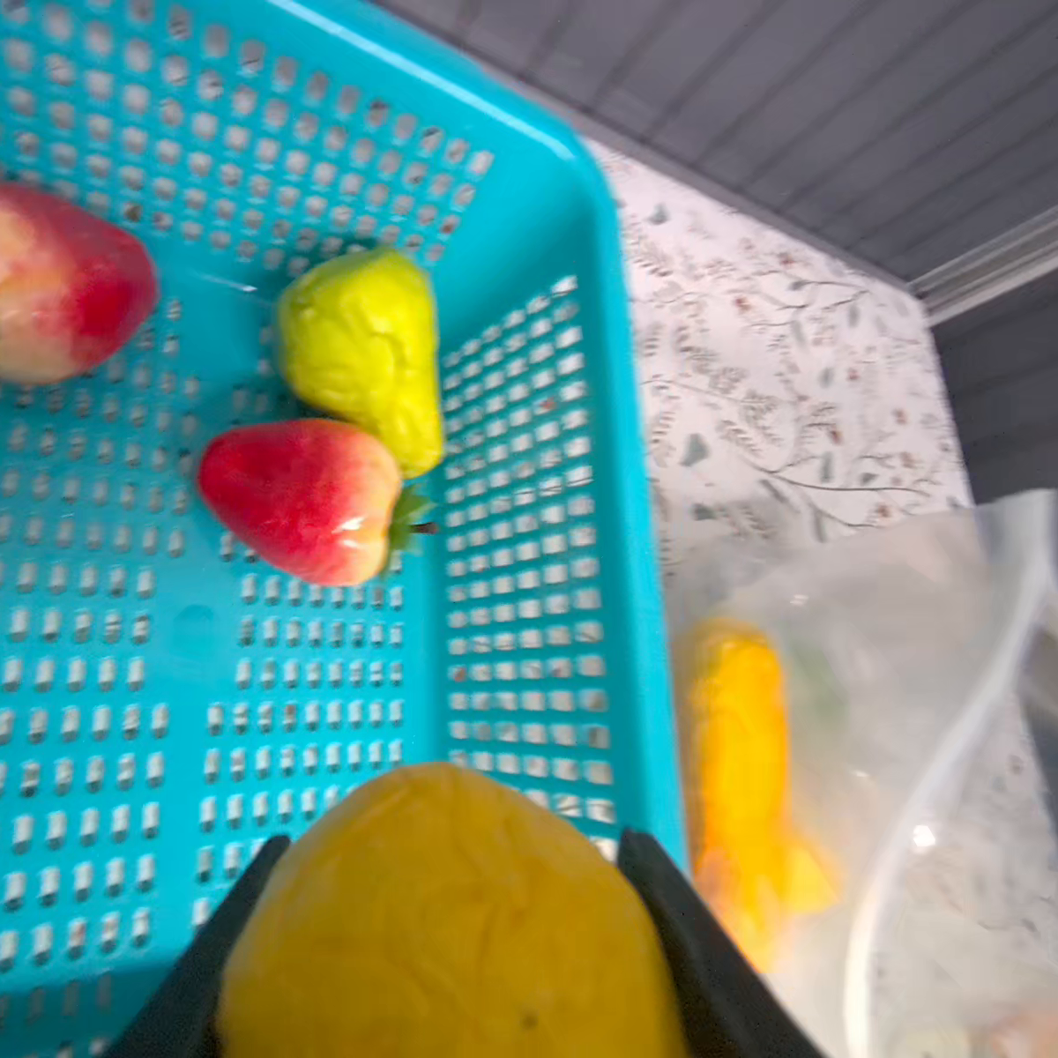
How far off is the yellow fruit seen at [446, 927] from the red fruit seen at [299, 482]? A rough figure will do. -> approx. 0.16 meters
I need the width of the red fruit seen at [299, 482]. A rough figure will do. -> approx. 0.07 meters
Is the red fruit seen at [299, 482] nearer the camera than the yellow fruit seen at [446, 927], or is it the reverse? -> the yellow fruit
